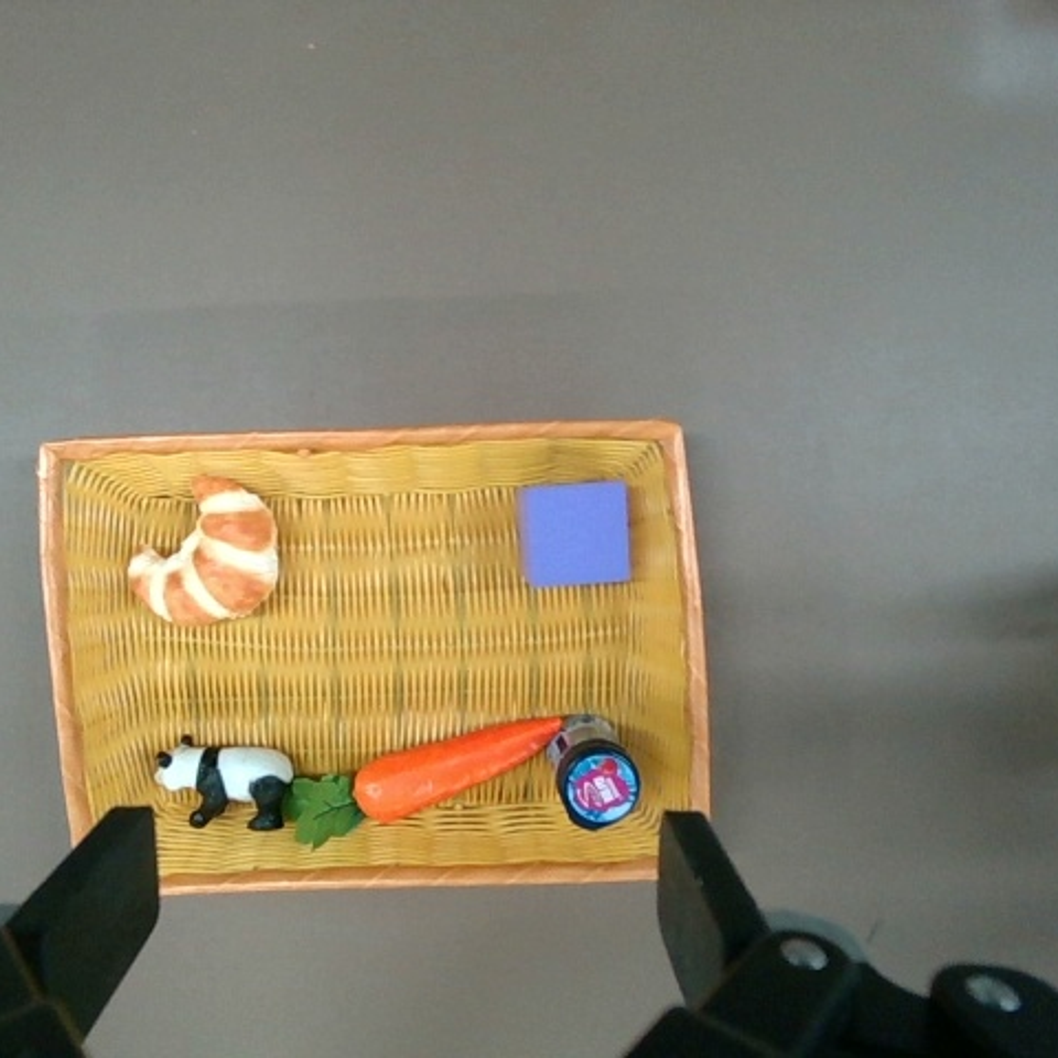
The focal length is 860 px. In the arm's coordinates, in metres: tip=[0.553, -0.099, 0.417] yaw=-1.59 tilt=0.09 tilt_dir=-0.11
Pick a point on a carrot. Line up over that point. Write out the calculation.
Carrot: pixel (406, 781)
Spot straight below the gripper: (442, 634)
Error right in the picture ≈ -0.025 m
Error up in the picture ≈ -0.091 m
Picture right, in the arm's axes = (cos(yaw), sin(yaw)) = (cos(-1.59), sin(-1.59)) = (-0.019, -1.000)
Picture up, in the arm's axes = (-sin(yaw), cos(yaw)) = (1.000, -0.019)
Move = error right × picture right + error up × picture up = -0.025 × (-0.019, -1.000) + (-0.091) × (1.000, -0.019) = (-0.091, 0.027) m
New position = tip + move = (0.553, -0.099) + (-0.091, 0.027) = (0.462, -0.072) m
Distance to move = √((-0.091)² + 0.027²) = 0.095 m
Lined up to begin with (within 0.02 m)? 0.095 ≥ 0.02, so no
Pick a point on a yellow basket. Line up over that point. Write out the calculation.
Yellow basket: pixel (402, 633)
Spot straight below the gripper: (442, 634)
Error right in the picture ≈ -0.028 m
Error up in the picture ≈ 0.001 m
Picture right, in the arm's axes = (cos(yaw), sin(yaw)) = (cos(-1.59), sin(-1.59)) = (-0.019, -1.000)
Picture up, in the arm's axes = (-sin(yaw), cos(yaw)) = (1.000, -0.019)
Move = error right × picture right + error up × picture up = -0.028 × (-0.019, -1.000) + 0.001 × (1.000, -0.019) = (0.002, 0.028) m
New position = tip + move = (0.553, -0.099) + (0.002, 0.028) = (0.555, -0.071) m
Distance to move = √(0.002² + 0.028²) = 0.028 m
Lined up to begin with (within 0.02 m)? 0.028 ≥ 0.02, so no
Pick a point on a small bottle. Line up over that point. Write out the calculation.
Small bottle: pixel (598, 781)
Spot straight below the gripper: (442, 634)
Error right in the picture ≈ 0.090 m
Error up in the picture ≈ -0.078 m
Picture right, in the arm's axes = (cos(yaw), sin(yaw)) = (cos(-1.59), sin(-1.59)) = (-0.019, -1.000)
Picture up, in the arm's axes = (-sin(yaw), cos(yaw)) = (1.000, -0.019)
Move = error right × picture right + error up × picture up = 0.090 × (-0.019, -1.000) + (-0.078) × (1.000, -0.019) = (-0.080, -0.089) m
New position = tip + move = (0.553, -0.099) + (-0.080, -0.089) = (0.473, -0.188) m
Distance to move = √((-0.080)² + (-0.089)²) = 0.120 m
Lined up to begin with (within 0.02 m)? 0.120 ≥ 0.02, so no
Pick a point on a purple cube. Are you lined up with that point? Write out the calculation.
Purple cube: pixel (574, 527)
Spot straight below the gripper: (442, 634)
Error right in the picture ≈ 0.081 m
Error up in the picture ≈ 0.070 m
Picture right, in the arm's axes = (cos(yaw), sin(yaw)) = (cos(-1.59), sin(-1.59)) = (-0.019, -1.000)
Picture up, in the arm's axes = (-sin(yaw), cos(yaw)) = (1.000, -0.019)
Move = error right × picture right + error up × picture up = 0.081 × (-0.019, -1.000) + 0.070 × (1.000, -0.019) = (0.068, -0.082) m
New position = tip + move = (0.553, -0.099) + (0.068, -0.082) = (0.621, -0.181) m
Distance to move = √(0.068² + (-0.082)²) = 0.107 m
Lined up (within 0.02 m)? 0.107 ≥ 0.02, so no
